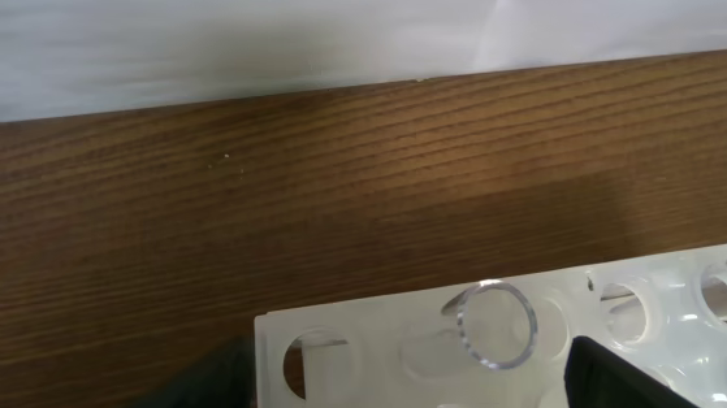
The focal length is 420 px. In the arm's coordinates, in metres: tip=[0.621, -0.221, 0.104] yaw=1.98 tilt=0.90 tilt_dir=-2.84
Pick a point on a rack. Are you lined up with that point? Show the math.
Rack: at (390, 348)
Where the gripper would land if lowered vertically: (403, 366)
Gap right in the picture ≈ -0.003 m
Gap up in the picture ≈ 0.005 m
Picture right, in the arm's axes = (cos(yaw), sin(yaw)) = (cos(1.98), sin(1.98)) = (-0.398, 0.917)
Picture up, in the arm's axes = (-sin(yaw), cos(yaw)) = (-0.917, -0.398)
Move = gap right · picture right + gap up · picture up = -0.003 · (-0.398, 0.917) + 0.005 · (-0.917, -0.398) = (-0.003, -0.005) m
Goal = tip + move = (0.621, -0.221) + (-0.003, -0.005) = (0.618, -0.226) m
Length of the move = √((-0.003)² + (-0.005)²) = 0.006 m
Lined up (within 0.02 m)? 0.006 < 0.02, so yes
